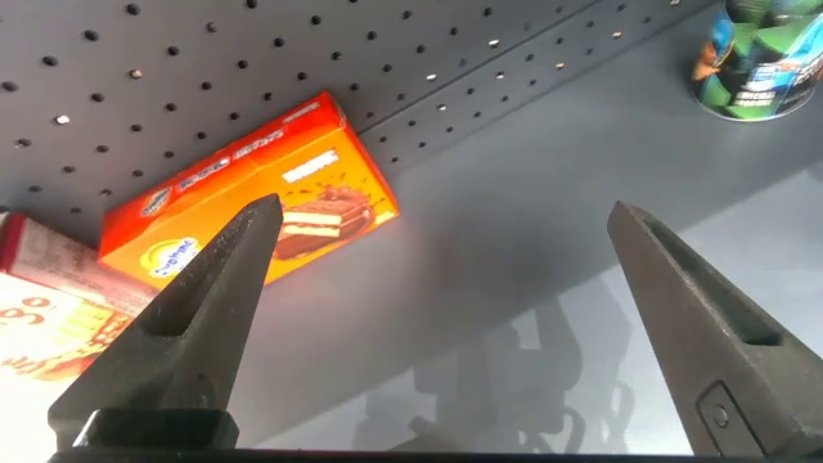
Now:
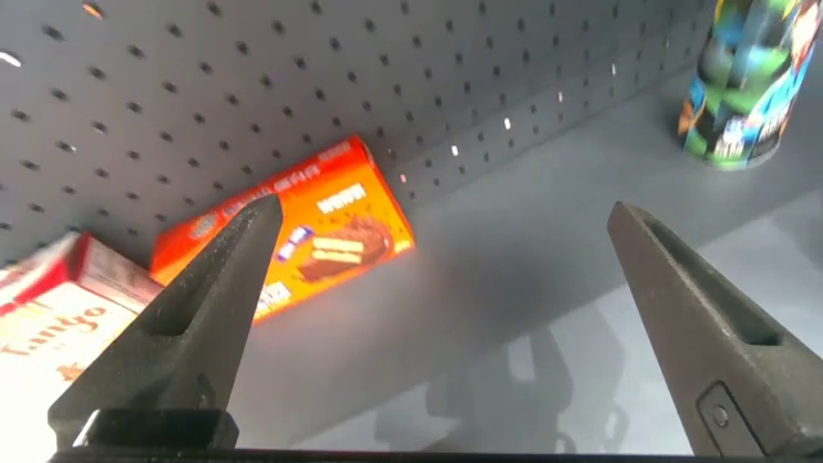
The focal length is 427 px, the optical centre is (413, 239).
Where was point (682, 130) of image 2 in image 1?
[698, 79]
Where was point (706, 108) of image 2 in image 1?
[733, 51]
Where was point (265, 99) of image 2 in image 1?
[215, 51]
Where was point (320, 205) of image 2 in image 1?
[287, 174]
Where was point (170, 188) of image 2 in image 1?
[112, 159]
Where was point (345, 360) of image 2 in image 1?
[325, 344]
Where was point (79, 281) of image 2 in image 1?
[10, 269]
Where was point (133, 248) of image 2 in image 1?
[76, 228]
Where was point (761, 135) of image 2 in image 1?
[797, 81]
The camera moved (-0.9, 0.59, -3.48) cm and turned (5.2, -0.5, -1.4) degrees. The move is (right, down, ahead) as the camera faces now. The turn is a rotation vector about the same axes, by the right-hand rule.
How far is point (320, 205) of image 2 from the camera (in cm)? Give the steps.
Same point in image 1: (287, 174)
Lens distortion: small
Without the rotation = (287, 174) rotated by (-5.2, 0.5, 1.4) degrees = (293, 210)
Disparity in x = 293 − 320 = -27 px
Pixels from centre = 293 − 413 = -120 px
Depth = (focal length × move right − pixels from centre × move ahead) / disparity = (427 × (-0.9) − (-120) × (-3.48)) / (-27) = (-384.3 − 417.6) / (-27) = -801.9 / (-27) = 29.7 cm
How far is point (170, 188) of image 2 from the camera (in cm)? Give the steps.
Same point in image 1: (112, 159)
Lens distortion: small
Without the rotation = (112, 159) rotated by (-5.2, 0.5, 1.4) degrees = (123, 192)
Disparity in x = 123 − 170 = -47 px
Pixels from centre = 123 − 413 = -290 px
Depth = (focal length × move right − pixels from centre × move ahead) / disparity = (427 × (-0.9) − (-290) × (-3.48)) / (-47) = (-384.3 − 1009.2) / (-47) = -1393.5 / (-47) = 29.6 cm
